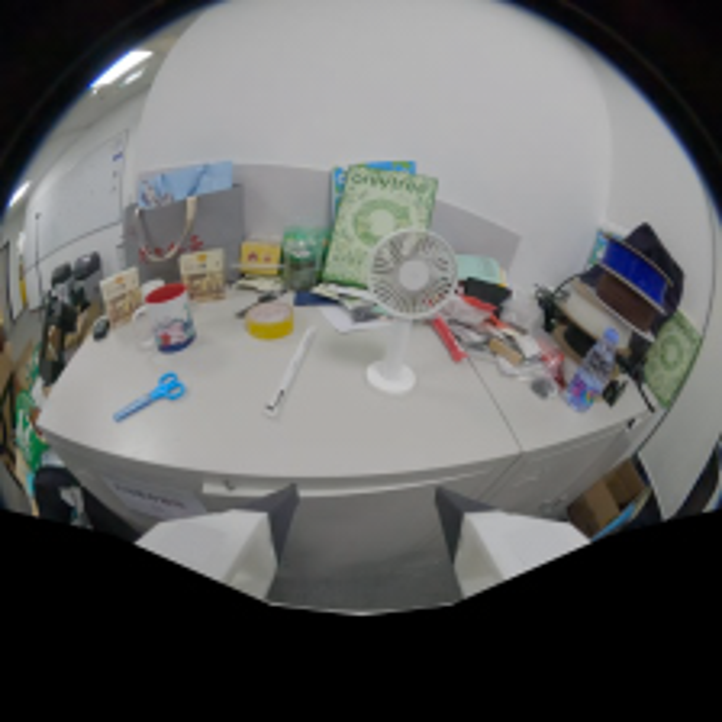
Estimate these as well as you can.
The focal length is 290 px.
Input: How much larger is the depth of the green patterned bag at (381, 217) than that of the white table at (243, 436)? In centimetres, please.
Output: About 25.9 cm.
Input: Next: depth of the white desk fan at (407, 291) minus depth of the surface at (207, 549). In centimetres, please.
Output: My estimate is 24.8 cm.
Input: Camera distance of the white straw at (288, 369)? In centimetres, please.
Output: 38.1 cm, roughly.
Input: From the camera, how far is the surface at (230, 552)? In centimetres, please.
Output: The depth is 6.7 cm.
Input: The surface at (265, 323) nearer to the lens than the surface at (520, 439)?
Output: No.
